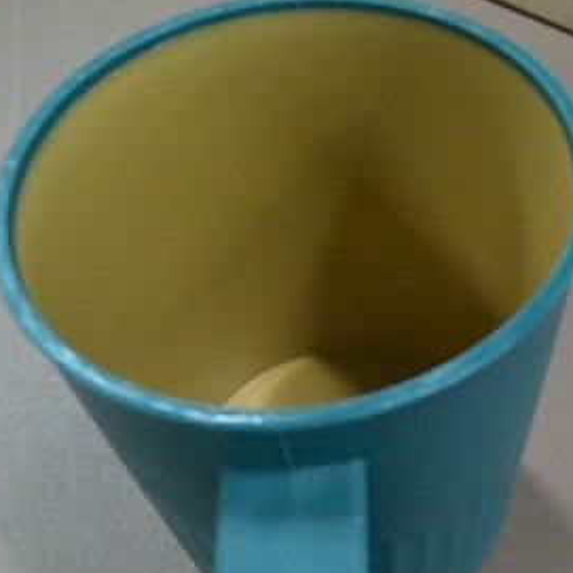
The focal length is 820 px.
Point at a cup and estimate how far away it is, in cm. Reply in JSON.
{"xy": [292, 223], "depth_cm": 17.5}
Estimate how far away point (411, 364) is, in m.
0.202
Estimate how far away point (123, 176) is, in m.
0.146
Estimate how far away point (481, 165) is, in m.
0.149
